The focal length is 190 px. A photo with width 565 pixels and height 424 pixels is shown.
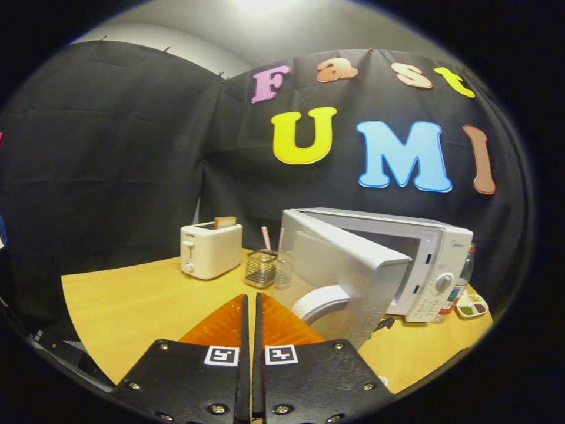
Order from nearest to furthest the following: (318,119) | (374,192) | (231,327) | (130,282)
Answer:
(231,327) < (130,282) < (374,192) < (318,119)

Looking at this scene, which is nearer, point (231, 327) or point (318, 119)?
point (231, 327)

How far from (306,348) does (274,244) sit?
0.78 meters

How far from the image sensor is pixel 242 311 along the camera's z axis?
106 mm

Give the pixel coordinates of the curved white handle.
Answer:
[321,300]

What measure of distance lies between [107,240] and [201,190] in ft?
2.06

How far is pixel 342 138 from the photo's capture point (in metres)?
0.69

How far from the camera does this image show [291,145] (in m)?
0.80

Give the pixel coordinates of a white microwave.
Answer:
(434, 252)

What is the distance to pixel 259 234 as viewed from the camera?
875 millimetres

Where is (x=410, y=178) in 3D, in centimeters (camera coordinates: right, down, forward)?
(45.2, -13.5, 55.6)

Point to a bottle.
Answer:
(465, 277)

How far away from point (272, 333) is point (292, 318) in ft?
0.07

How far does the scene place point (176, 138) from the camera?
33.87 inches

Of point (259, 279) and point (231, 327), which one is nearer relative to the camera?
point (231, 327)

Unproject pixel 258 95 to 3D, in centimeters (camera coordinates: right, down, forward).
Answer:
(-10.9, -77.7, 91.6)

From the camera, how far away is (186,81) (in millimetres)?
805

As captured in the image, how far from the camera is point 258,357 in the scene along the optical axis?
6.1 centimetres

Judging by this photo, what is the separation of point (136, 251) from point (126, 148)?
589 mm

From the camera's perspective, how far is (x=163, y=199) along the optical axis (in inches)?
33.58

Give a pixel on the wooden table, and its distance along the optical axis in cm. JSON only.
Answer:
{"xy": [136, 300], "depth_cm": 31.0}

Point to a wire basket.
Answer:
[262, 267]

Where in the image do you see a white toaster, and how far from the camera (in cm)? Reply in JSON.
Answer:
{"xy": [210, 251], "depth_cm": 49.9}
